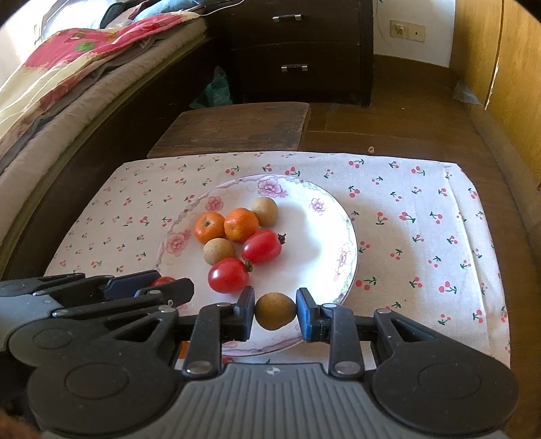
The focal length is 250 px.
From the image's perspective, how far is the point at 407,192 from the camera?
0.259 meters

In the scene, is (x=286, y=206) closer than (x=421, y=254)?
No

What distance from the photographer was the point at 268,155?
32.6cm

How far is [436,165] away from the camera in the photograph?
270mm

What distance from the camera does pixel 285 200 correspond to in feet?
0.853

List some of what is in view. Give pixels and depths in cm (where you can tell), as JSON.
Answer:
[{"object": "brown longan", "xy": [275, 311], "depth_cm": 11.9}, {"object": "bed", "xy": [68, 84]}]

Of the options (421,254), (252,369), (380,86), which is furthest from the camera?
(380,86)

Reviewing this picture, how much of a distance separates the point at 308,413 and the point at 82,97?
0.556 meters

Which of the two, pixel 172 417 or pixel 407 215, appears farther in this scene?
pixel 407 215

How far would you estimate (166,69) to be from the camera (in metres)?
0.527

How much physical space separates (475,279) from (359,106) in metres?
0.844

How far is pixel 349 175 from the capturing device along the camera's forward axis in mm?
286

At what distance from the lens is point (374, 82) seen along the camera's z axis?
93.8 cm

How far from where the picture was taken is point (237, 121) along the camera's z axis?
410 mm

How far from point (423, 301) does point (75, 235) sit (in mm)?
465

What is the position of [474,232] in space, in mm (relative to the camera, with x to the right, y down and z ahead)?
(220, -3, 210)

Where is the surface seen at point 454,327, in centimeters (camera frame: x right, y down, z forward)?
(15.6, 8.0, 16.5)

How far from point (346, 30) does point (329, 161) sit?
0.657m
